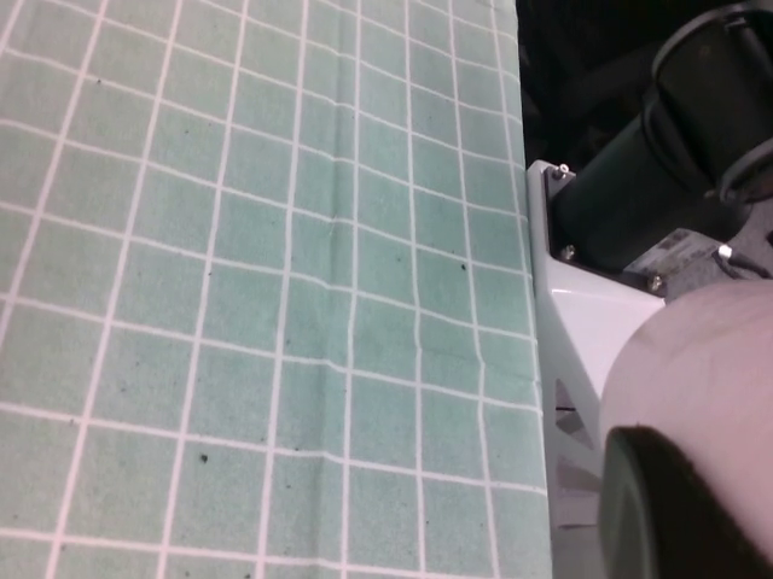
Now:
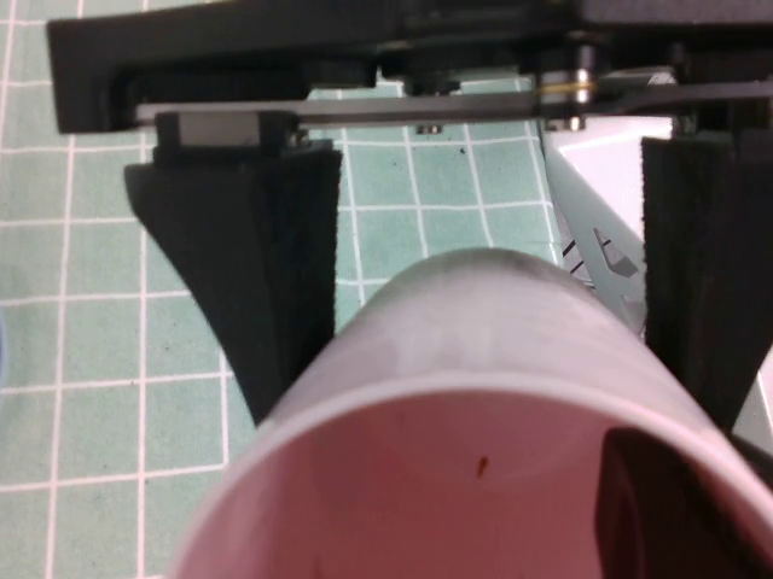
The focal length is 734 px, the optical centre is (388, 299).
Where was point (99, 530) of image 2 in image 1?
out of view
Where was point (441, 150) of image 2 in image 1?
[444, 260]
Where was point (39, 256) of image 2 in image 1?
out of view
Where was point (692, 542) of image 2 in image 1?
on the gripper
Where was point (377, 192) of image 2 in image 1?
[378, 283]
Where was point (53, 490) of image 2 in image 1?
out of view
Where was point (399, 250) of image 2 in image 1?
[392, 347]
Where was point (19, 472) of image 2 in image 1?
out of view
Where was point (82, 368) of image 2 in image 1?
out of view
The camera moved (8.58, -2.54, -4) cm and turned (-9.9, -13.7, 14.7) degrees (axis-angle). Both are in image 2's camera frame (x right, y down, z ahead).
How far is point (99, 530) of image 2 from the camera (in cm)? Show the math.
In image 1: out of view, so can't triangulate
Estimated depth ≈ 34.1 cm
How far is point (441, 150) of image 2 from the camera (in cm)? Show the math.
In image 1: (444, 260)
Lens distortion: small
Corrected for the turn = (444, 260) rotated by (9.9, 13.7, -14.7) degrees = (600, 88)
Shift in x = 600 − 441 = 159 px
Pixels from centre = 600 − 388 = 212 px
Depth = (focal length × move right − pixels from centre × move ahead) ÷ shift = (734 × 8.58 − 212 × (-4)) ÷ 159 = (6297.72 − (-848)) ÷ 159 = 7145.72 ÷ 159 = 44.9 cm
